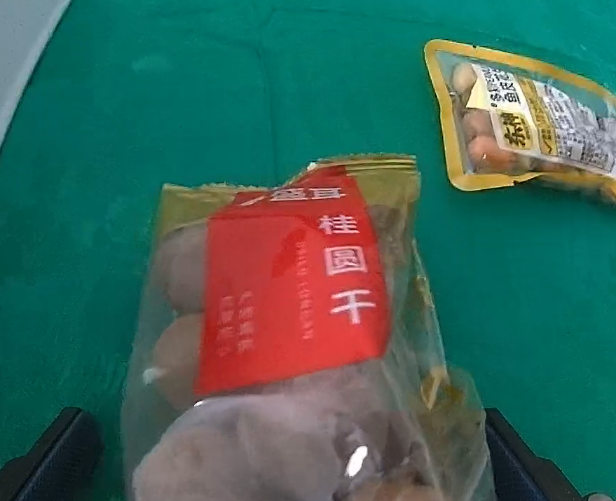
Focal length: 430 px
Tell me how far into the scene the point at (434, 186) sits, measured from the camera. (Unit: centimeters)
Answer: 15.7
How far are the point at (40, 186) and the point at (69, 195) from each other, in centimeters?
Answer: 1.6
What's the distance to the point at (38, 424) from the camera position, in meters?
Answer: 0.101
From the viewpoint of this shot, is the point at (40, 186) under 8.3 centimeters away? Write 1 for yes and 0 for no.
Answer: 0
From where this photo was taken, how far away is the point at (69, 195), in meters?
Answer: 0.143
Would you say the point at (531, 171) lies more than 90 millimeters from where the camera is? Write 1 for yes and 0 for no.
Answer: 1
